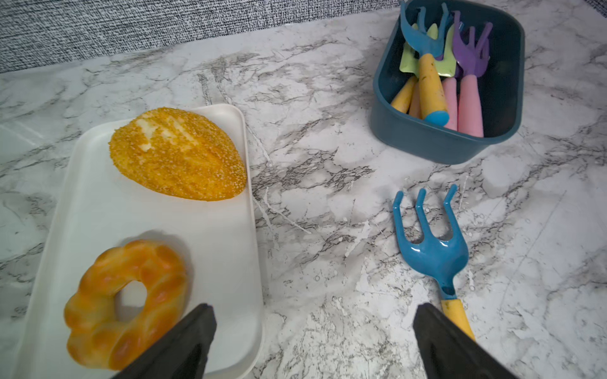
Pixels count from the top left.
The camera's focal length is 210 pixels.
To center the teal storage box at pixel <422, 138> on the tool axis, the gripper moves 5.0 in to the right and 1.2 in up.
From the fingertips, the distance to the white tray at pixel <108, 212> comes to 11.1 in.
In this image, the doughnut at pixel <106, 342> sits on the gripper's left.
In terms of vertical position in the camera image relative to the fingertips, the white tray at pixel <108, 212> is further up.
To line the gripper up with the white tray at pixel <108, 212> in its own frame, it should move 9.3 in to the left and 1.7 in down.
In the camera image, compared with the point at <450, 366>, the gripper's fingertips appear higher.
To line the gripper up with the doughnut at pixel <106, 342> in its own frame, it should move 6.7 in to the left and 3.8 in down.
